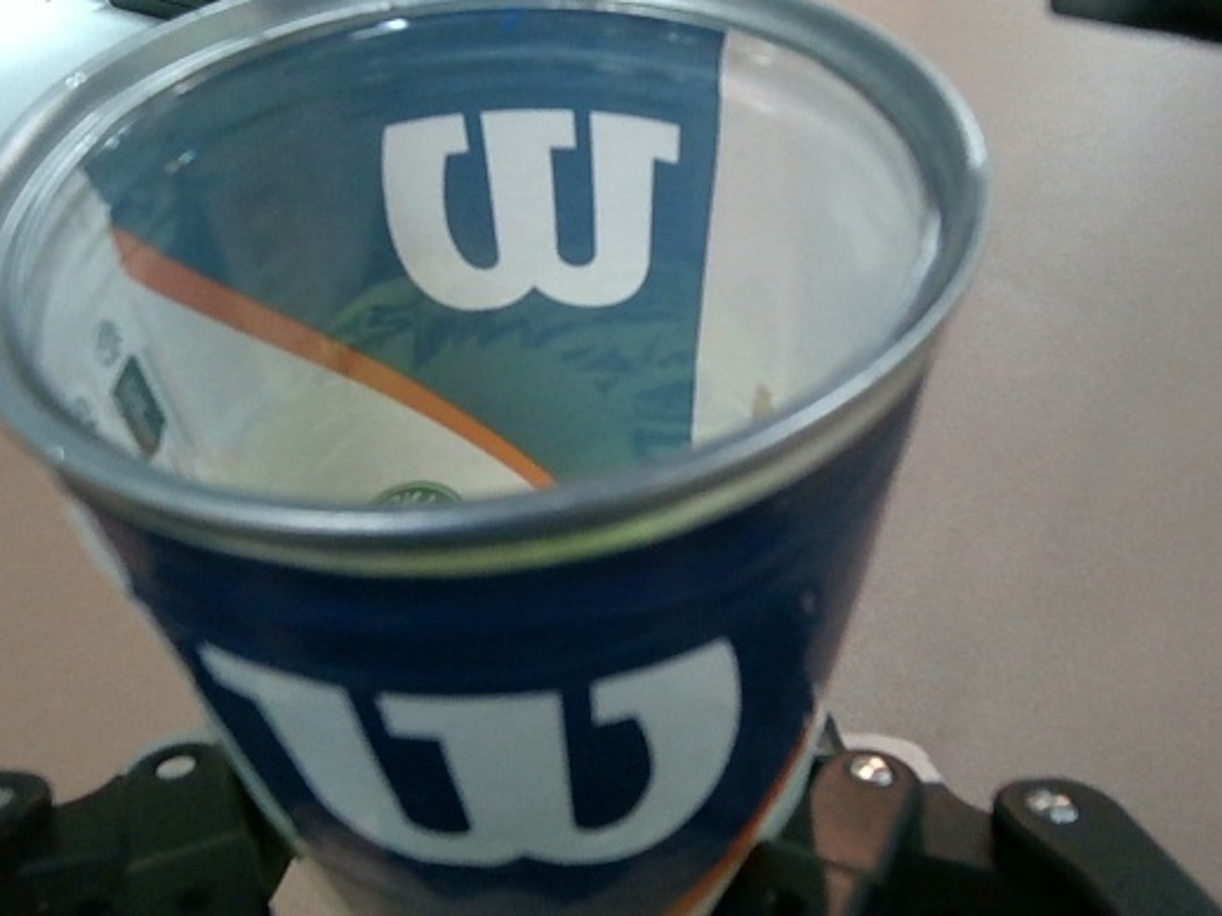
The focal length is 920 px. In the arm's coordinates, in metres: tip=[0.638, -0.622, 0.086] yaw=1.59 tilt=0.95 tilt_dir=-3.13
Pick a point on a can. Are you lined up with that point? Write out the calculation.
Can: at (460, 321)
Where the gripper would land if lowered straight down: (563, 882)
Offset right in the picture ~ -0.014 m
Offset up in the picture ~ 0.038 m
Picture right, in the arm's axes = (cos(yaw), sin(yaw)) = (cos(1.59), sin(1.59)) = (-0.019, 1.000)
Picture up, in the arm's axes = (-sin(yaw), cos(yaw)) = (-1.000, -0.019)
Move = offset right * picture right + offset up * picture up = -0.014 * (-0.019, 1.000) + 0.038 * (-1.000, -0.019) = (-0.038, -0.015) m
Goal = tip + move = (0.638, -0.622) + (-0.038, -0.015) = (0.600, -0.637) m
Distance to move = sqrt((-0.038)**2 + (-0.015)**2) = 0.041 m
Lined up (within 0.02 m)? 0.041 >= 0.02, so no
